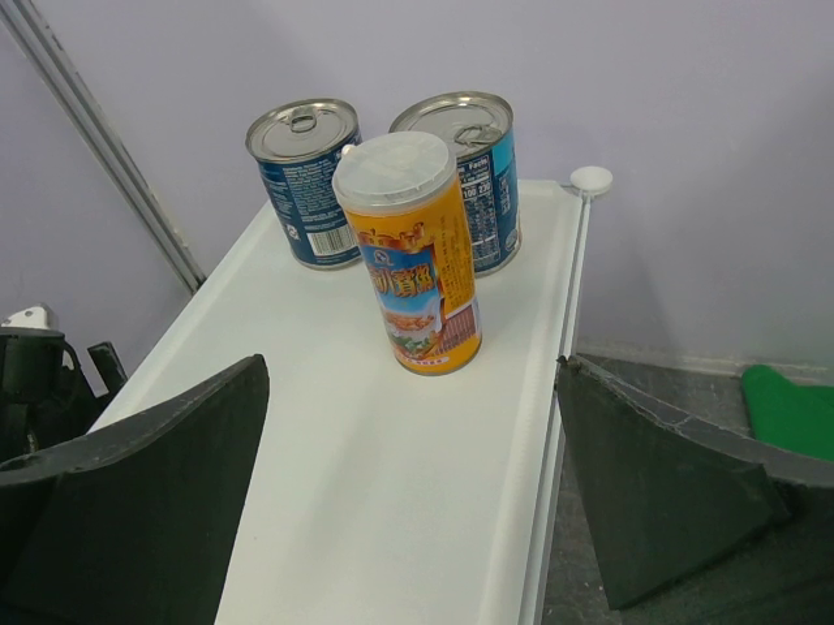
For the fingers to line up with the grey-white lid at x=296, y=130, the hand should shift 3.5 inches to the left.
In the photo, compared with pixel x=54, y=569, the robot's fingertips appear higher.
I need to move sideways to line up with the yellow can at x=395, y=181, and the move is 0.3 inches to the left.
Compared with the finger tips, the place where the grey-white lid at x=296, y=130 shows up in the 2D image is higher.
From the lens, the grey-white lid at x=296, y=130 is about 15.1 inches away.
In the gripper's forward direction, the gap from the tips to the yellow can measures 5.0 inches.
